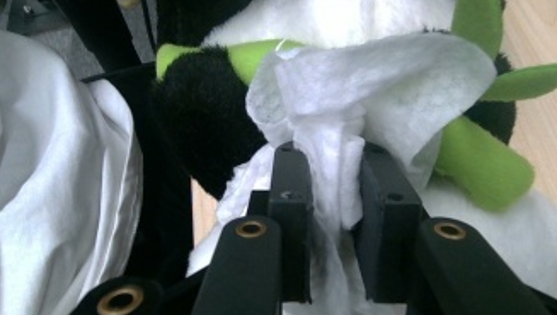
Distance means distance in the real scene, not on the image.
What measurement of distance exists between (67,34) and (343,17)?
4.242 ft

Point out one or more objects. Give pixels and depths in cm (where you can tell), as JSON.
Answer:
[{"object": "green bamboo sprig", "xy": [477, 150]}, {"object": "white wipe", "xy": [373, 92], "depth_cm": 8.9}]

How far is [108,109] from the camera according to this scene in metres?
0.34

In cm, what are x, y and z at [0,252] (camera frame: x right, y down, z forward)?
(-17.8, 6.1, 24.4)

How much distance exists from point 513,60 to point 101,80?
0.35 metres

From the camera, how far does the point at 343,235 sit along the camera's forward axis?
0.09 meters

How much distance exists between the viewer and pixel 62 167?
0.897 feet

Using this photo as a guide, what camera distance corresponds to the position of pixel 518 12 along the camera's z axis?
0.23 meters

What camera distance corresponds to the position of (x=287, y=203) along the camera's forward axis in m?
0.07

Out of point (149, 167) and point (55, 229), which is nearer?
point (55, 229)

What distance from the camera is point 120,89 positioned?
382 mm

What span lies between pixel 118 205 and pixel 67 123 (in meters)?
0.08

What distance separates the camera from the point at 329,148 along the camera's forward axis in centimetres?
9.1

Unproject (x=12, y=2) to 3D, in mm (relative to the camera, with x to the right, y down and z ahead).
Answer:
(-884, -517, 1234)

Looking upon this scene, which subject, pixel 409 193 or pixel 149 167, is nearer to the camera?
pixel 409 193

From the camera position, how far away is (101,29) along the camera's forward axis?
1.565 ft

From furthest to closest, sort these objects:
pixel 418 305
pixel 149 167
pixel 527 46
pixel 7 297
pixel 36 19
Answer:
pixel 36 19 > pixel 149 167 > pixel 7 297 > pixel 527 46 > pixel 418 305

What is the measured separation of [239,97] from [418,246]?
7.6 centimetres
